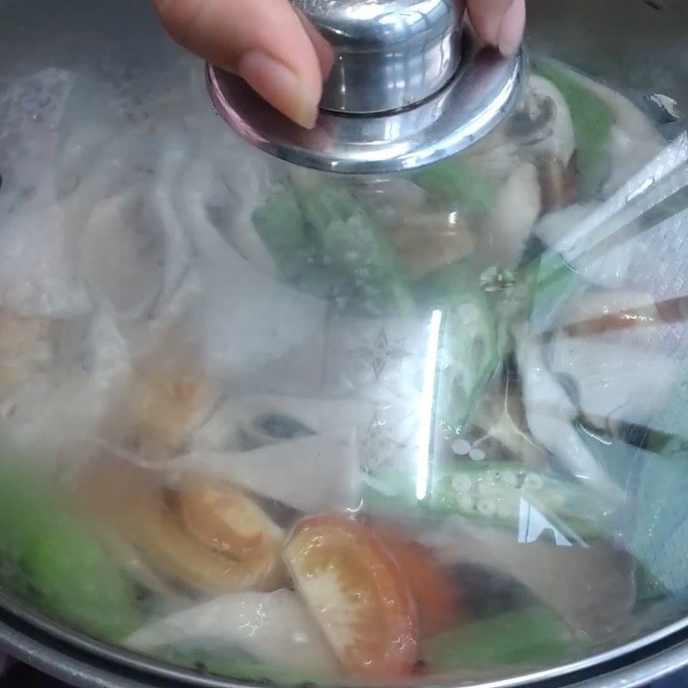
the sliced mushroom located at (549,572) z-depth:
361 mm
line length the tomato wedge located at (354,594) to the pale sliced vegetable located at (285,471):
41 mm
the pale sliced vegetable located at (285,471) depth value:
372 mm
